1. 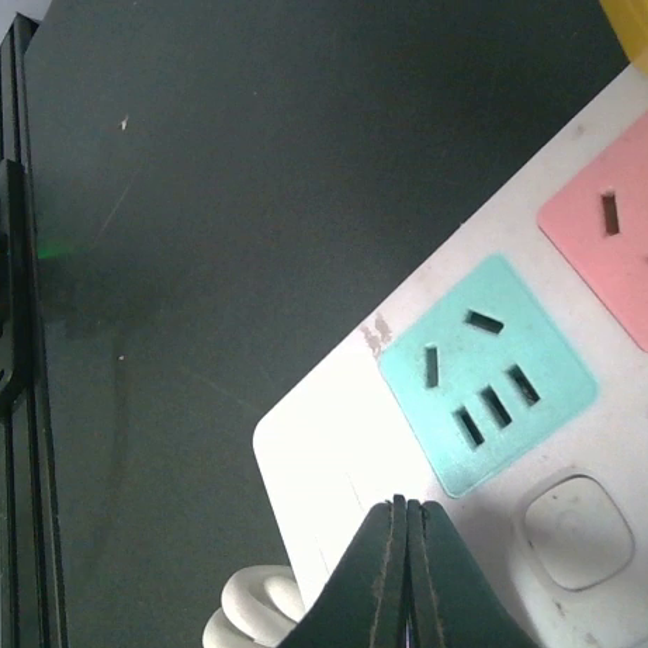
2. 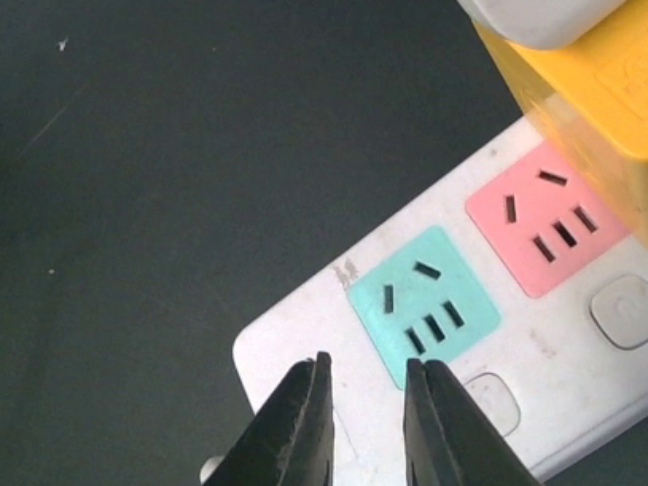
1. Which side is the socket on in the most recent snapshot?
right
